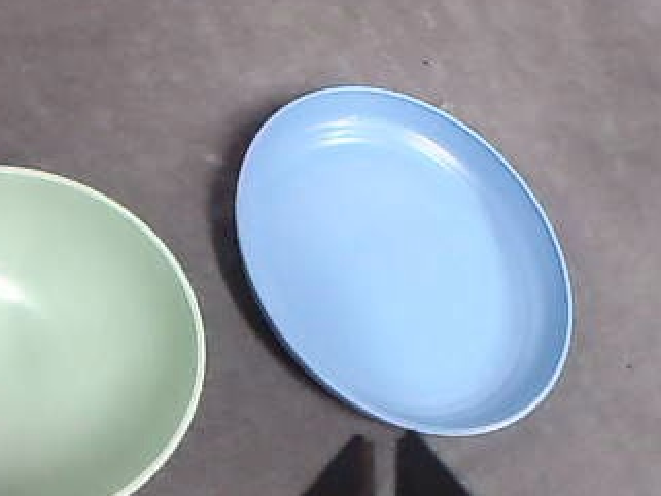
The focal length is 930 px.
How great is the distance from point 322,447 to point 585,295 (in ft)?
0.712

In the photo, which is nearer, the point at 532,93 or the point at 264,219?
the point at 264,219

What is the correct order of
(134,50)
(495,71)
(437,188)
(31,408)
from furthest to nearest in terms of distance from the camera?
1. (495,71)
2. (437,188)
3. (134,50)
4. (31,408)

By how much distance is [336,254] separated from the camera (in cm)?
47.9

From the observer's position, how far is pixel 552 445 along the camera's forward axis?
0.495 metres

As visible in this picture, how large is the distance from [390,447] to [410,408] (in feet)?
0.068

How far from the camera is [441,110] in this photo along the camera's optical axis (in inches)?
22.90

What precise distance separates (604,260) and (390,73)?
0.592ft

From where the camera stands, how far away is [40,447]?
0.365 metres

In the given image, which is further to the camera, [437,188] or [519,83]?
[519,83]

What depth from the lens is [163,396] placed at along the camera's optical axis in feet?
1.229

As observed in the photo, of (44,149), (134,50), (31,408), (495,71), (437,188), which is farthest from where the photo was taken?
(495,71)

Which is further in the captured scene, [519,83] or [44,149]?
[519,83]

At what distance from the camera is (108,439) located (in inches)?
14.53

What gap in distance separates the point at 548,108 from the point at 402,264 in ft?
0.679

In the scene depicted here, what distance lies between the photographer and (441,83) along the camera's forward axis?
1.947 feet

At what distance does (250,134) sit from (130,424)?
0.185 m

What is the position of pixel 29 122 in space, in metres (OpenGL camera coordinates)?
(-0.138, 0.058, -0.442)

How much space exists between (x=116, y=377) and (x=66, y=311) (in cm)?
3.5

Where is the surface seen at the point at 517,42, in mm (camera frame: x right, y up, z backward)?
(132, 146, -652)

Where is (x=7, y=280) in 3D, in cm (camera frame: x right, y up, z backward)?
(-13.0, -1.3, -38.8)

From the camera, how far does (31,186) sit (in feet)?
1.222

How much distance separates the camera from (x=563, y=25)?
0.689 m
